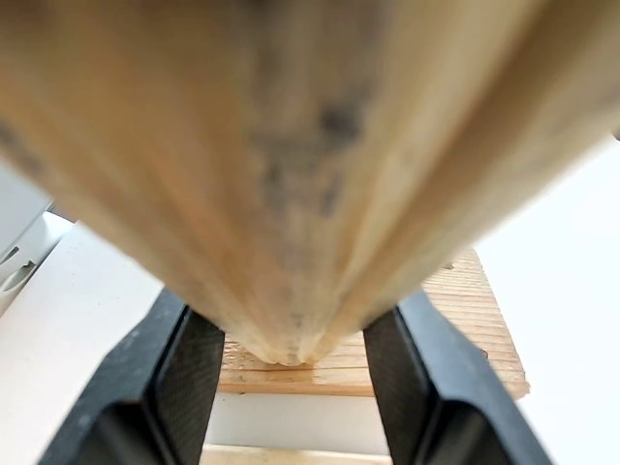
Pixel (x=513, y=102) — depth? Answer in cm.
about 4 cm
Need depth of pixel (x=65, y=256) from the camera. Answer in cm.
about 23 cm
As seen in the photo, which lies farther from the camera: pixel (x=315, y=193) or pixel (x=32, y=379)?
pixel (x=32, y=379)
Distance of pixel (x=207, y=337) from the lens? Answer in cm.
about 8 cm
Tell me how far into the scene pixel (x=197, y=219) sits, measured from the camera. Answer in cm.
about 5 cm
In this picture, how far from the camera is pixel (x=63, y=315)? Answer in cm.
about 20 cm
